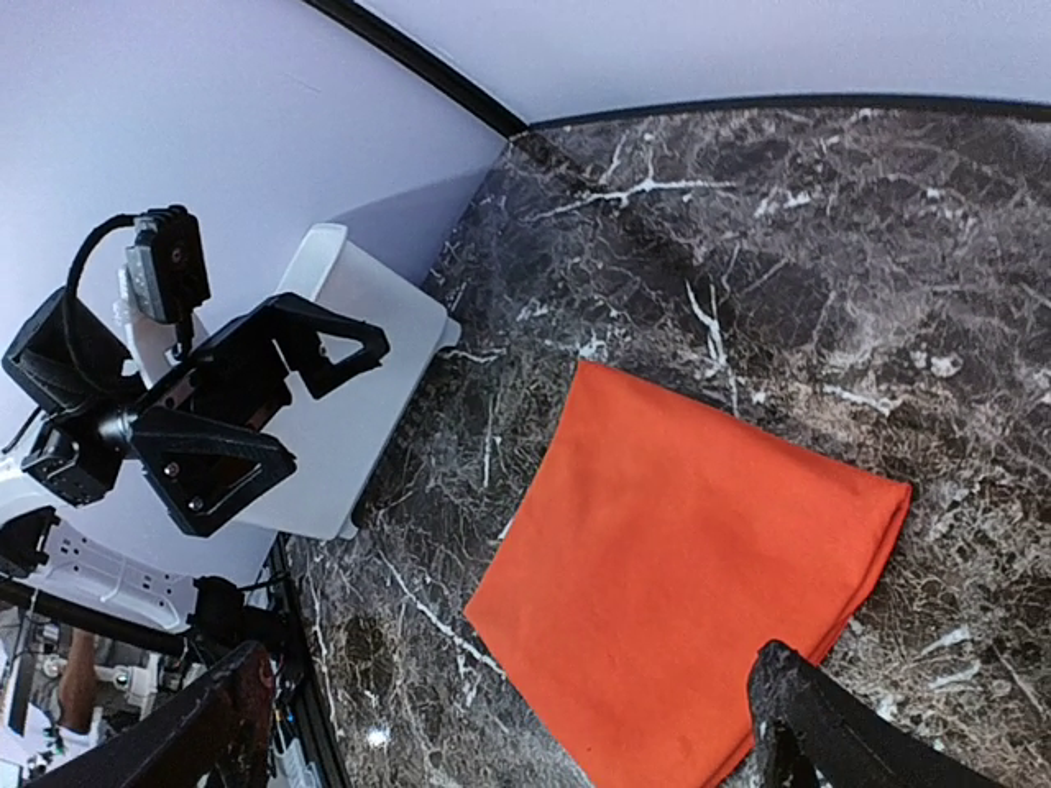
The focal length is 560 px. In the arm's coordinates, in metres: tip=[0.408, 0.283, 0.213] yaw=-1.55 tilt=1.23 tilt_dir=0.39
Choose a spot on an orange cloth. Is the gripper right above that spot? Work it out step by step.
Orange cloth: at (680, 540)
Going straight down, the gripper lands at: (825, 688)
Gap right in the image ≈ -0.059 m
Gap up in the image ≈ 0.092 m
Image right, in the arm's axes = (cos(yaw), sin(yaw)) = (cos(-1.55), sin(-1.55)) = (0.021, -1.000)
Image up, in the arm's axes = (-sin(yaw), cos(yaw)) = (1.000, 0.021)
Move = gap right * image right + gap up * image up = -0.059 * (0.021, -1.000) + 0.092 * (1.000, 0.021) = (0.091, 0.061) m
Goal = tip + move = (0.408, 0.283) + (0.091, 0.061) = (0.499, 0.344) m
Distance to move = sqrt(0.091^2 + 0.061^2) = 0.110 m
Lined up (within 0.02 m)? 0.110 >= 0.02, so no
